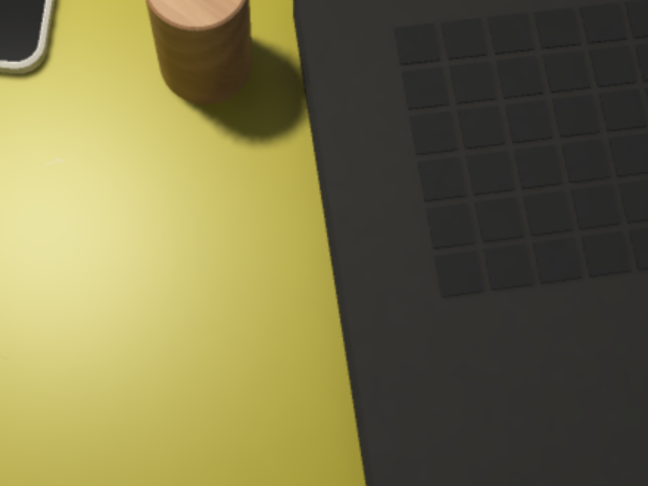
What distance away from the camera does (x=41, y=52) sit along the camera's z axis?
1.711ft

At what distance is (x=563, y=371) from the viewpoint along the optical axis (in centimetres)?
48.4

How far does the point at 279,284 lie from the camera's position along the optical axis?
0.504 metres

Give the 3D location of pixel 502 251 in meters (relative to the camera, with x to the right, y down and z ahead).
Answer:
(0.067, 0.003, 0.497)

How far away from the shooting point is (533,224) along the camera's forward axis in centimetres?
50.0

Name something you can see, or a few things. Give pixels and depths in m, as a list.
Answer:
- cylinder (201,18): 0.462 m

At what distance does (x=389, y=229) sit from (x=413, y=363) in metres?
0.052

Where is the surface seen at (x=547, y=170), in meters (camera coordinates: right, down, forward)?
(0.086, -0.028, 0.507)

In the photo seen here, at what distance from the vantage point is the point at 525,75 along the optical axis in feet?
1.701

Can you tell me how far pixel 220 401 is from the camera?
0.490m

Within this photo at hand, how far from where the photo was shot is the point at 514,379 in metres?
0.483

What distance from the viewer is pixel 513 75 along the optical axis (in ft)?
1.701
